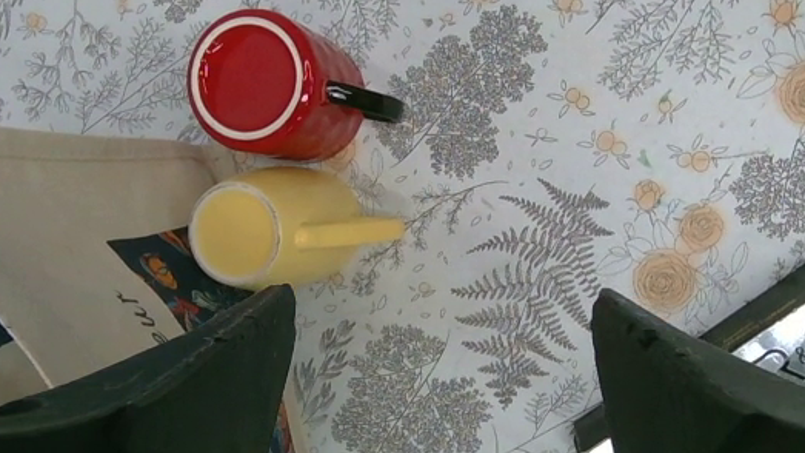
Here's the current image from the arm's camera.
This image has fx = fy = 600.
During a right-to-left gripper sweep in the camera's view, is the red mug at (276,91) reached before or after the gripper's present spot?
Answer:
after
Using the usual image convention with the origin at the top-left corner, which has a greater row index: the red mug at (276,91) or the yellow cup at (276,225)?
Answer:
the yellow cup
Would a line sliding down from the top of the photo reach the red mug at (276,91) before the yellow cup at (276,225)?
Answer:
yes
